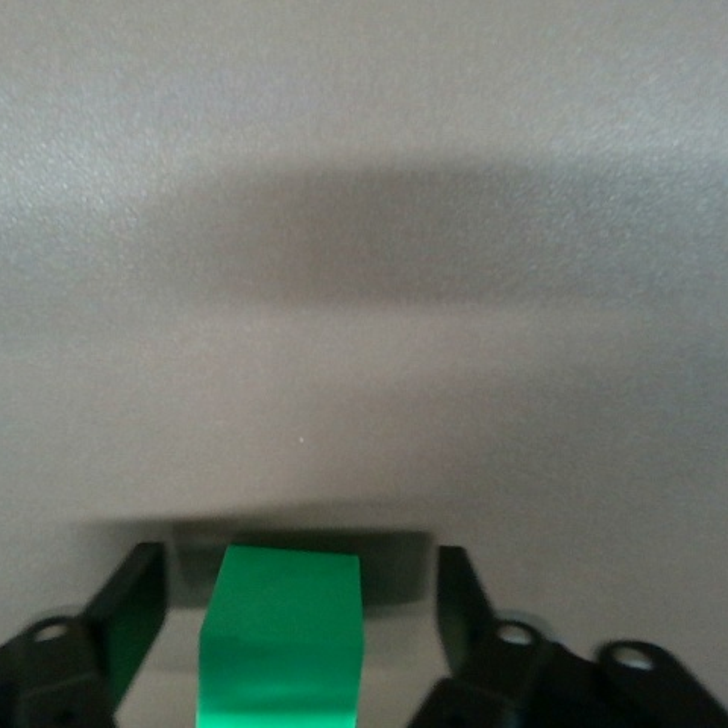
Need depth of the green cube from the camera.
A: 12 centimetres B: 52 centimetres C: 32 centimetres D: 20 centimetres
A
